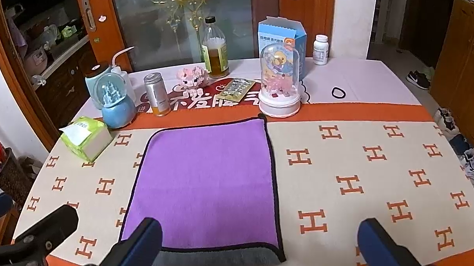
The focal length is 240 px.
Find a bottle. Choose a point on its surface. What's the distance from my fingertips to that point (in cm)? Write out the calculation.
Where the fingertips would meet: pixel (262, 216), depth ≈ 12.9 cm
Bottle: pixel (214, 43), depth ≈ 65.4 cm
Forward = object depth - fingertip depth = 65.4 - 12.9 = 52.5 cm
Right of the fingertips ≈ -13.7 cm
Down from the fingertips ≈ -35.6 cm
Total distance = √(forward² + right² + down²) = √(52.5² + (-13.7)² + (-35.6)²) = 64.9 cm
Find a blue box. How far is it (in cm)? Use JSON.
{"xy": [273, 30], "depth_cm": 59.7}
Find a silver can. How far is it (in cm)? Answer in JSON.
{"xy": [155, 87], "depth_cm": 55.5}
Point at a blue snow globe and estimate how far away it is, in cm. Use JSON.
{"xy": [118, 110], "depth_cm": 55.5}
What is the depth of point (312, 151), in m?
0.502
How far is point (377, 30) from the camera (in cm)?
276.2
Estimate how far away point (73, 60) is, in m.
1.295
